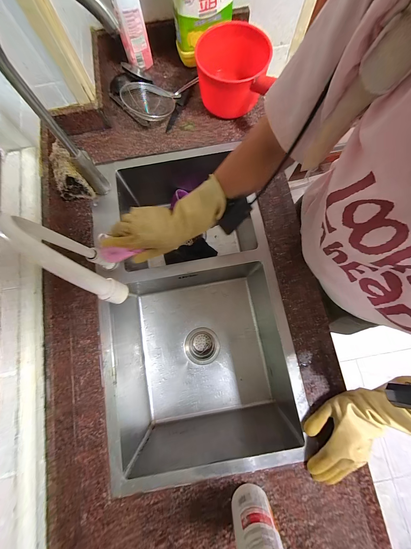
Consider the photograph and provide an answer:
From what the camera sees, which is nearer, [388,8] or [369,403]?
[388,8]

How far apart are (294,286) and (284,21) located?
0.812 metres

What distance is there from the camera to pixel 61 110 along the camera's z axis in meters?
0.489

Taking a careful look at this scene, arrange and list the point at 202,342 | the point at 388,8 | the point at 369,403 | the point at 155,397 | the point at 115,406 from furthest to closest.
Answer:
the point at 202,342 → the point at 155,397 → the point at 115,406 → the point at 369,403 → the point at 388,8

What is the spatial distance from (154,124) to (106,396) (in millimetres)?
688

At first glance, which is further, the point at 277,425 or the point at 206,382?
the point at 206,382

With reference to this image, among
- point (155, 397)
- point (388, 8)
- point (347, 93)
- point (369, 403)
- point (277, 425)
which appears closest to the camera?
point (388, 8)

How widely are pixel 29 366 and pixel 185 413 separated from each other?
1.388 feet

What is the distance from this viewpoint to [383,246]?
186mm

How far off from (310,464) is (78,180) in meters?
0.758

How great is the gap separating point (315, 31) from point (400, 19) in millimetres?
86

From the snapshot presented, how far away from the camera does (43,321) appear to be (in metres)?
0.386

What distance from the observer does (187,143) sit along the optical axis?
0.535 m

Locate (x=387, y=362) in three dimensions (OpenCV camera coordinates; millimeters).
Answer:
(1041, 506, 1126)

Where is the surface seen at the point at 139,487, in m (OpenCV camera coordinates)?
(-0.131, 0.422, 0.389)

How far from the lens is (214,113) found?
1.722ft

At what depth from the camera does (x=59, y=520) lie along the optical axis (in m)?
0.339

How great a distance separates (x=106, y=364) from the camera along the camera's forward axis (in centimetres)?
43.4

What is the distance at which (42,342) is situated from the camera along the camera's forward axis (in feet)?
1.236

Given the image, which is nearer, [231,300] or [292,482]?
[292,482]

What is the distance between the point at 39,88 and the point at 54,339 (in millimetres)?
556

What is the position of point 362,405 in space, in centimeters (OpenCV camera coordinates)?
(28.8, 24.0, 36.0)

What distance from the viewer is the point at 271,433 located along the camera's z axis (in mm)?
459
